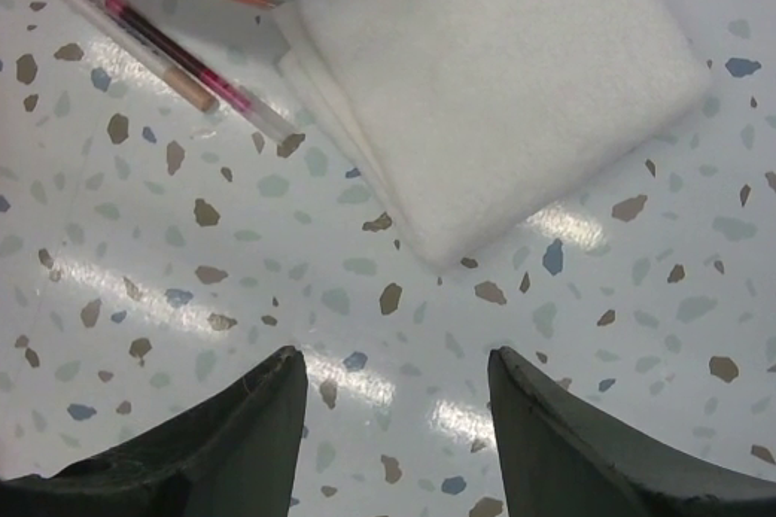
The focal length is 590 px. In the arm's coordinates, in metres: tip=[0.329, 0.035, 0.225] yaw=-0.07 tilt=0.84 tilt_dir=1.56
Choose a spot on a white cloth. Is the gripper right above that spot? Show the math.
White cloth: pixel (483, 61)
Going straight down, the gripper lands at: (422, 302)
Error right in the image: about 0.035 m
Error up in the image: about 0.135 m
Image right, in the arm's axes = (cos(yaw), sin(yaw)) = (cos(-0.07), sin(-0.07)) = (0.998, -0.070)
Image up, in the arm's axes = (-sin(yaw), cos(yaw)) = (0.070, 0.998)
Move = error right * image right + error up * image up = 0.035 * (0.998, -0.070) + 0.135 * (0.070, 0.998) = (0.044, 0.132) m
Goal = tip + move = (0.329, 0.035) + (0.044, 0.132) = (0.373, 0.167) m
Distance to move = sqrt(0.044^2 + 0.132^2) = 0.139 m
Lined up (within 0.02 m)? 0.139 >= 0.02, so no
